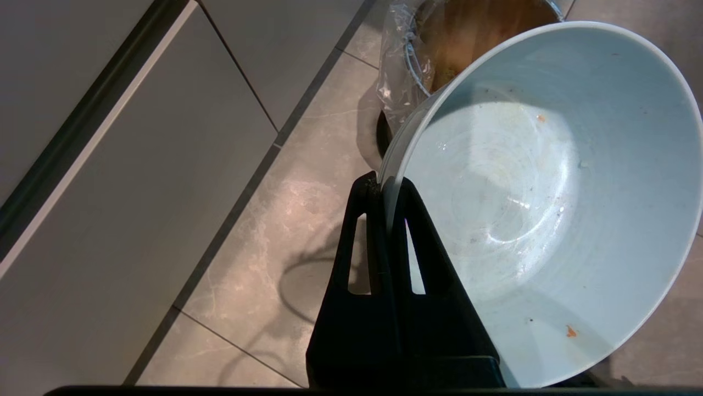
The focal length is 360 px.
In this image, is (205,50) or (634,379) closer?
(205,50)

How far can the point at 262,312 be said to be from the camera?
26.26 inches

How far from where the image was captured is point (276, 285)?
26.55 inches

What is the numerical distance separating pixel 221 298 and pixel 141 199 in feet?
1.174

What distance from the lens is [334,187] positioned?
2.302 ft

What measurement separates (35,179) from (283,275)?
1.515 ft

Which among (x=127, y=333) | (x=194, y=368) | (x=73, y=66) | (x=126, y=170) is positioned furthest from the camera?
(x=194, y=368)

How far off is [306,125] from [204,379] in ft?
1.697

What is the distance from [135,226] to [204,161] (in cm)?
10.8

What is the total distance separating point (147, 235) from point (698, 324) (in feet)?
3.095

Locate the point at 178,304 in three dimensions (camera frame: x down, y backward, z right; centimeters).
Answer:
(18.6, -66.9, -32.2)

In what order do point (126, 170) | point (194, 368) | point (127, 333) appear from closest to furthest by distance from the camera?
1. point (126, 170)
2. point (127, 333)
3. point (194, 368)

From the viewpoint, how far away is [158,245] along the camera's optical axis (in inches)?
17.32

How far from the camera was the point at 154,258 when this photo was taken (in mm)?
444

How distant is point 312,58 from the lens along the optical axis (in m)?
0.578

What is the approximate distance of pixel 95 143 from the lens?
0.913 ft

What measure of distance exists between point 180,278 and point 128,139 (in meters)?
0.297

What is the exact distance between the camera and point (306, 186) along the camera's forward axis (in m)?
0.703

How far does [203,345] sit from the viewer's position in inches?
25.88

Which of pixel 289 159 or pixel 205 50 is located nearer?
pixel 205 50

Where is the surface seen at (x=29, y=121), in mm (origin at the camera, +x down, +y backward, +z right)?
(-54, -226, -204)

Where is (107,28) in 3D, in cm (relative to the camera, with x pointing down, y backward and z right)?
(-12.0, -24.0, -16.4)

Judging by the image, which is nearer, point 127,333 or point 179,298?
point 127,333
